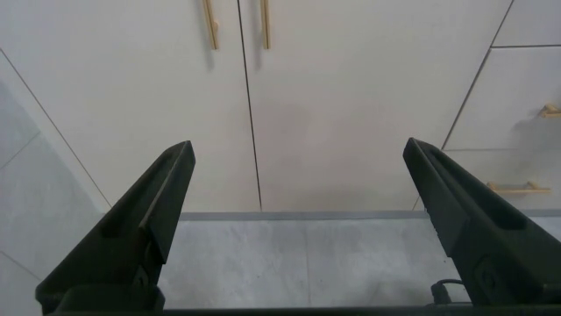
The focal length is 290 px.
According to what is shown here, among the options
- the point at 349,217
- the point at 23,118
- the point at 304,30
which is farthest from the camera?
the point at 349,217

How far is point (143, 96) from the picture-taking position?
19.87 inches

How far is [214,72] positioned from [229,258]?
49.4 centimetres

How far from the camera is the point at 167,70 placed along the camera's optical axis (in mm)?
472

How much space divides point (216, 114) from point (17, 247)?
0.440m

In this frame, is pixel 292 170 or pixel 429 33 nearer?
pixel 429 33

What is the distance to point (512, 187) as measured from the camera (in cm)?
69.9

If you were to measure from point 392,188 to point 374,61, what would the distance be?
0.346m

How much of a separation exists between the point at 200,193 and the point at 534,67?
27.55 inches

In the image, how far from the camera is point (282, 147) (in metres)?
0.596

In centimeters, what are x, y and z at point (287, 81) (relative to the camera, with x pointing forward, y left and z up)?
(49.2, -1.4, 13.5)

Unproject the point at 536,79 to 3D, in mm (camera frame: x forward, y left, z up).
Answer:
(498, -453, 140)

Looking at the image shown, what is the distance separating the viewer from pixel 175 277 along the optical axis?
719 mm

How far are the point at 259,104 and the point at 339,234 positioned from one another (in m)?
0.469

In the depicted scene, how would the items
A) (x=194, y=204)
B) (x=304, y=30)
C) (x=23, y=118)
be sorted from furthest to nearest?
(x=194, y=204), (x=23, y=118), (x=304, y=30)

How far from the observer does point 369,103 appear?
52.8 centimetres

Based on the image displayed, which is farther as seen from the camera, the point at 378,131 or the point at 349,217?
the point at 349,217

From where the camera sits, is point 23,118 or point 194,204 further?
point 194,204

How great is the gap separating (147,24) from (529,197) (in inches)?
37.47

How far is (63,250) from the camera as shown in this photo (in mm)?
624

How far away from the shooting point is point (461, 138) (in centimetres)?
58.7

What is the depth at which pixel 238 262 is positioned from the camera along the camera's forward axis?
749 mm

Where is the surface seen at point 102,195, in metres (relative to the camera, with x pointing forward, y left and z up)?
(0.685, 0.425, -0.086)
